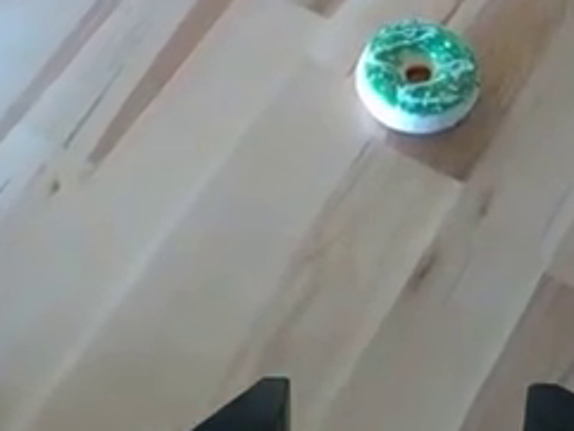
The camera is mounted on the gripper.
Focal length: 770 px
Please tell me the depth of the green-iced donut at pixel 420,70 as seen from the camera.
A) 10.2 centimeters B) 31.5 centimeters C) 17.9 centimeters D) 5.8 centimeters
B
For the green-iced donut at pixel 420,70, is its width over 10 centimeters?
A) Yes B) No
B
